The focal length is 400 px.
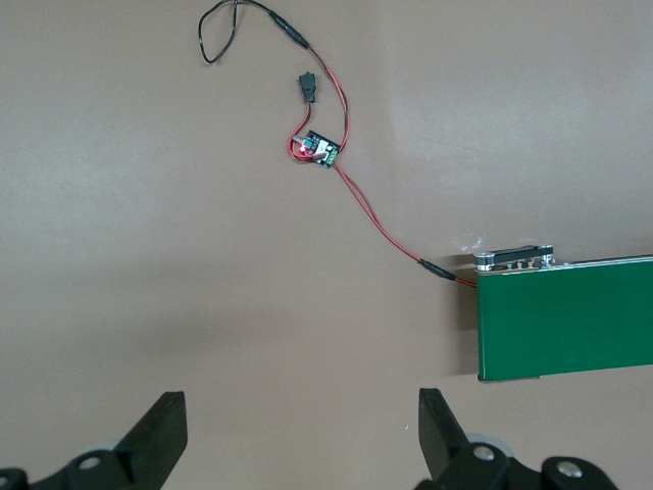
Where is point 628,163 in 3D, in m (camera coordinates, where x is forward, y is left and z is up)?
(0.577, -0.439, 0.126)

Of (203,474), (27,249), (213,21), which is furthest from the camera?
(203,474)

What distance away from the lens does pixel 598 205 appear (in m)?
0.584

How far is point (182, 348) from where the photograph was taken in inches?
23.39

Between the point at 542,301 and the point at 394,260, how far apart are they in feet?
0.675

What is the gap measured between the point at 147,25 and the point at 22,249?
0.363 m

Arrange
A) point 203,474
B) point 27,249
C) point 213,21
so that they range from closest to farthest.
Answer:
point 213,21, point 27,249, point 203,474

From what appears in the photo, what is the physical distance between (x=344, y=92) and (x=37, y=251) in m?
0.496

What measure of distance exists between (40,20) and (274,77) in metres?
0.318

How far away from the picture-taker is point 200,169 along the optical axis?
55.9cm

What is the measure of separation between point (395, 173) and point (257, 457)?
49.0 centimetres

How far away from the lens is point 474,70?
1.810ft

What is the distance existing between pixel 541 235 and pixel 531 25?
0.972 ft

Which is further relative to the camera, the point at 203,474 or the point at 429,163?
the point at 203,474

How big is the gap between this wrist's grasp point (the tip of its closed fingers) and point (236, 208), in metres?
0.440

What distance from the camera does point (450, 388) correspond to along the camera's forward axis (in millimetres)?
618

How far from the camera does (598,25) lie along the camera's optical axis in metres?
0.548

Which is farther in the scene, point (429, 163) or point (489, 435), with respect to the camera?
point (489, 435)

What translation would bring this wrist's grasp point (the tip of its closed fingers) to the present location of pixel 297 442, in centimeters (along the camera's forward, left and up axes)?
(45.8, 4.1, -24.3)

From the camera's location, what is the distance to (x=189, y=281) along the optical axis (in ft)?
1.905

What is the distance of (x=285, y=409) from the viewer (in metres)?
0.613

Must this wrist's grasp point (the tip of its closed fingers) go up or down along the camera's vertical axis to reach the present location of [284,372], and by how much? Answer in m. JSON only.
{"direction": "down", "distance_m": 0.125}

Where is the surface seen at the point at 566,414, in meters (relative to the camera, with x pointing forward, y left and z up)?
(0.630, -0.381, -0.266)

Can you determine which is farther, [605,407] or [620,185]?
[605,407]

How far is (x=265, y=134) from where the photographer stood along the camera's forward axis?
1.821 feet

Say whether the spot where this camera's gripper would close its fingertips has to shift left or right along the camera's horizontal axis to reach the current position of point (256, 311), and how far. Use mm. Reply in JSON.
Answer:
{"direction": "left", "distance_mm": 99}

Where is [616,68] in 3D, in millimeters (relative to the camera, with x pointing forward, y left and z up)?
(557, -408, 256)
